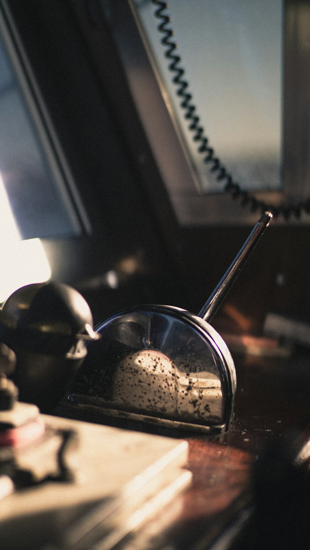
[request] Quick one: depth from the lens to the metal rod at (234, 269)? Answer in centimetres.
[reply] 82.6 cm
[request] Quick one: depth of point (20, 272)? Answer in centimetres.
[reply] 110.0 cm
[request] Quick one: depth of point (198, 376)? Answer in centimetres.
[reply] 72.7 cm
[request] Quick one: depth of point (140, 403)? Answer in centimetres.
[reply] 75.9 cm
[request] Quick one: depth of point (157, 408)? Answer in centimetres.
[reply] 75.2 cm
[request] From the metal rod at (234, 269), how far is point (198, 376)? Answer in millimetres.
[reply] 149 mm
